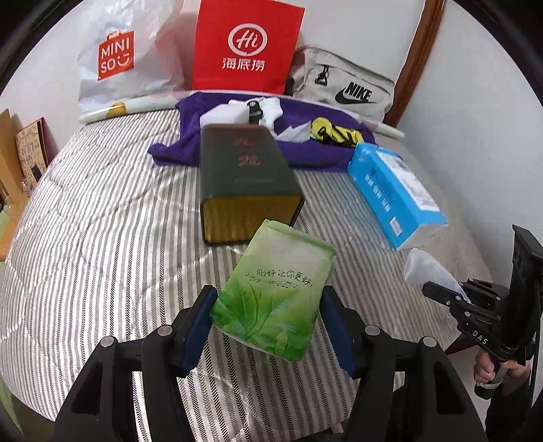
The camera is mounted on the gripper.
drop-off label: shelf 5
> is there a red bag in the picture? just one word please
yes
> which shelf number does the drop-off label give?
shelf 5
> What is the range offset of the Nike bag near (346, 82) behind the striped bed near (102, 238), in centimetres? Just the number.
24.5
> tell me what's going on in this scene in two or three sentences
a black gripper is holding a green and white soft pack over a white surface with thin dark stripes. a dark box and a blue and white box sit further back, with several bags and a purple cloth-like item behind them. another black gripper on the right is holding something white.
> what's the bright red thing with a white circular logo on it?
a red bag
